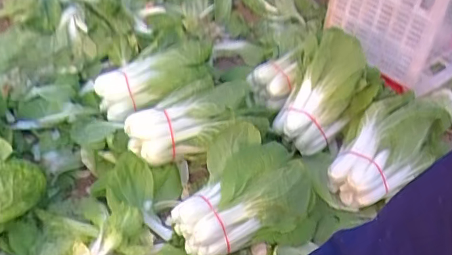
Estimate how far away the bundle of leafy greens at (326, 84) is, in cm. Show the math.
Opposite edges: (359, 42), (276, 132)
Physical span ≈ 26.9 cm
Span in the image = √((359 - 276)² + (132 - 42)²) = 122 px
Focal length ≈ 460 px
Depth = focal length · physical span / span in the image = 460 · 26.9 / 122 = 101.4 cm
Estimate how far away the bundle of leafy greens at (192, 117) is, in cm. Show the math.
Opposite edges: (124, 131), (247, 90)
Physical span ≈ 26.9 cm
Span in the image = √((247 - 124)² + (131 - 90)²) = 130 px
Depth = focal length · physical span / span in the image = 460 · 26.9 / 130 = 95.2 cm
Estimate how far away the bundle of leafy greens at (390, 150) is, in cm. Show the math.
Opposite edges: (331, 191), (450, 97)
Physical span ≈ 30.5 cm
Span in the image = √((450 - 331)² + (191 - 97)²) = 152 px
Depth = focal length · physical span / span in the image = 460 · 30.5 / 152 = 92.3 cm
